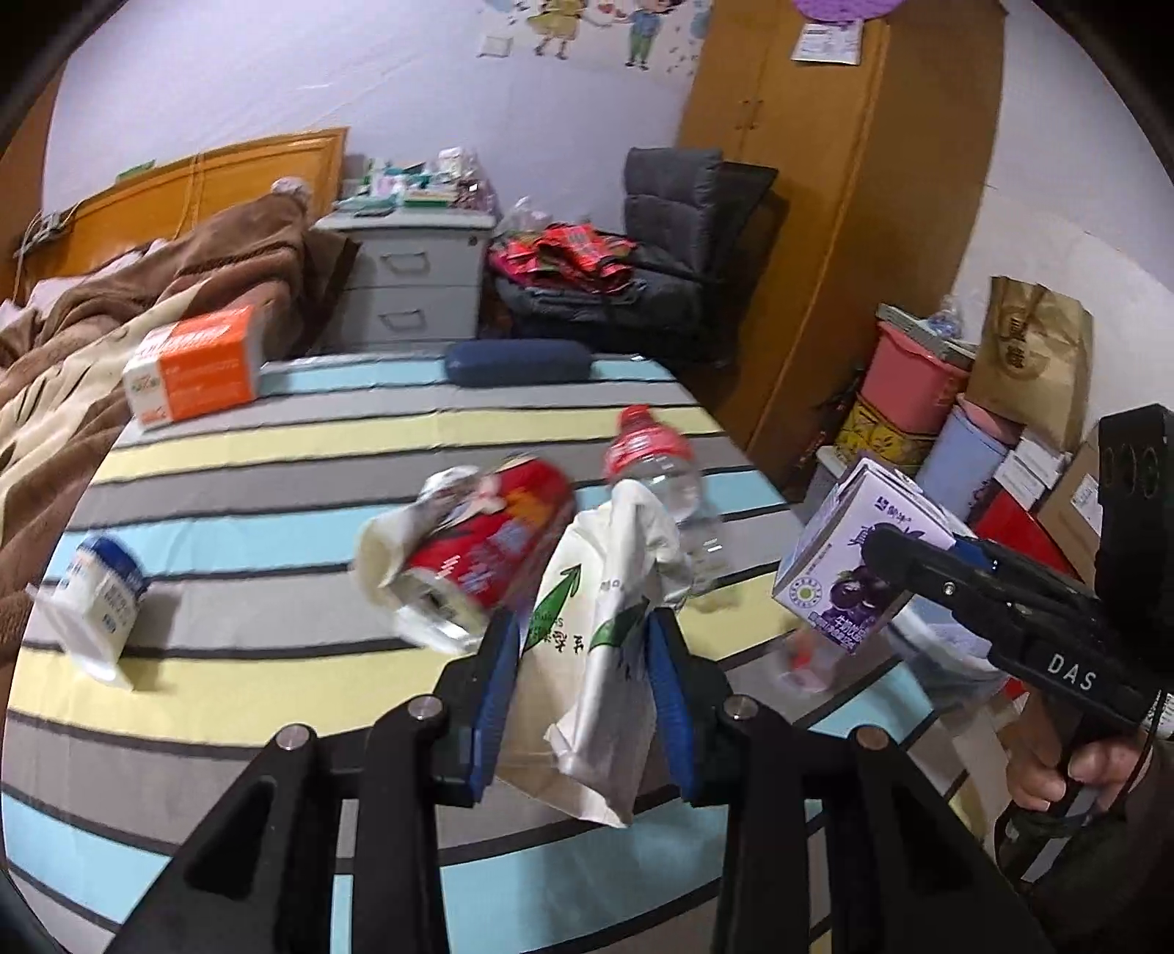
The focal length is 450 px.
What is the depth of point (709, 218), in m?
0.733
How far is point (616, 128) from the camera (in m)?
1.069
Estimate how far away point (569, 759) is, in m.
0.086
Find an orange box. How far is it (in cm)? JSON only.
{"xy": [218, 362], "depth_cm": 26.6}
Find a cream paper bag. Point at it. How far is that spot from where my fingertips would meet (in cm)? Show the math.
Where the fingertips would meet: at (579, 623), depth ≈ 13.1 cm
Cream paper bag: at (580, 723), depth ≈ 9.1 cm
Forward = object depth - fingertip depth = 9.1 - 13.1 = -4.0 cm
Right of the fingertips ≈ 0.0 cm
Down from the fingertips ≈ 1.3 cm
Distance = √(forward² + right² + down²) = √((-4.0)² + 0.0² + 1.3²) = 4.2 cm
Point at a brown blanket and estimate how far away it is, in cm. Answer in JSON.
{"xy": [258, 253], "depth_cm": 60.1}
